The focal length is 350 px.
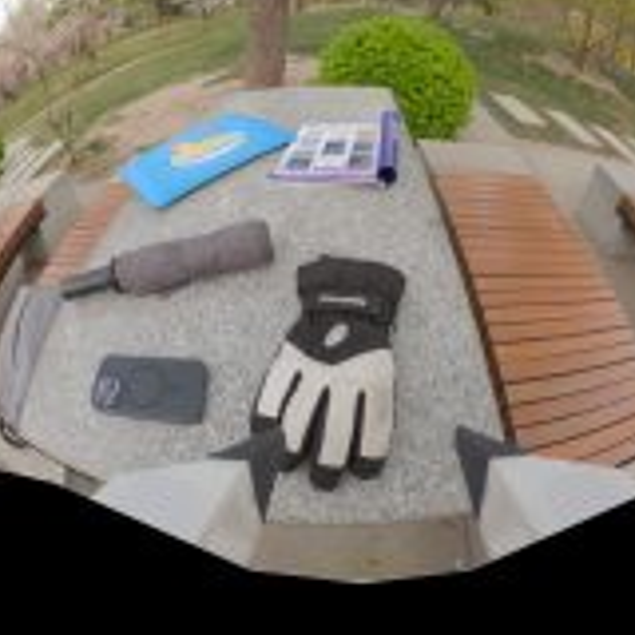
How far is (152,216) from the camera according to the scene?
53.9 cm

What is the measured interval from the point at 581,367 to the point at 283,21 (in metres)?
3.030

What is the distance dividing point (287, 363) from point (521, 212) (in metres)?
1.119

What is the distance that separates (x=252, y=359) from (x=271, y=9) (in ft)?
9.457

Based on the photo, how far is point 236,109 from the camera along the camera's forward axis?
87.4cm

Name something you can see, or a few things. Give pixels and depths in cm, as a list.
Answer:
- blue booklet [204,156]: 60.3 cm
- folded grey umbrella [176,259]: 39.9 cm
- wooden slatted bench [541,311]: 77.3 cm
- round green bush [398,69]: 146.3 cm
- dark phone [148,390]: 33.0 cm
- stone table [422,252]: 44.6 cm

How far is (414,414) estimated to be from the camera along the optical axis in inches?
12.22

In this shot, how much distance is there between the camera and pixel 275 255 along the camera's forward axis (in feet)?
1.493

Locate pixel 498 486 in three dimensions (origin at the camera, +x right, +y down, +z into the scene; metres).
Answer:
(0.051, 0.053, 0.085)

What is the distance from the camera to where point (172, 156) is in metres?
0.613

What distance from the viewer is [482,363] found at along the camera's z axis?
1.106ft

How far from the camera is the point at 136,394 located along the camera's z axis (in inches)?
12.87

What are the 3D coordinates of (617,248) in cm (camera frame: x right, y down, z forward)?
(157.2, -31.4, 129.6)

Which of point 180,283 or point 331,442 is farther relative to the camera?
point 180,283

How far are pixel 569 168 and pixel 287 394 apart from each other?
2.814 metres

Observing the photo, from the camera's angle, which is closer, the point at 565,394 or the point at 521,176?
the point at 565,394

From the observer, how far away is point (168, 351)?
1.211 ft

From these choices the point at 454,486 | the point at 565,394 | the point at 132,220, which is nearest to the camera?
the point at 454,486
